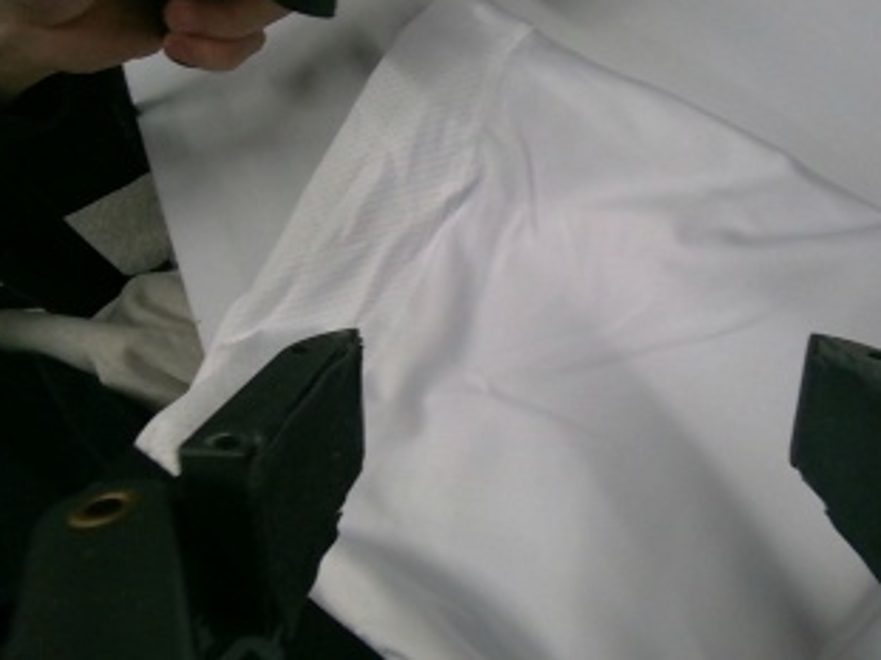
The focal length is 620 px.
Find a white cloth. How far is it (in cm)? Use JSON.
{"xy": [587, 262], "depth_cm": 18.7}
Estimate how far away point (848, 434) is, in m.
0.084
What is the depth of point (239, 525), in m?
0.064
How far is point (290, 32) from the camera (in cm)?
31.8
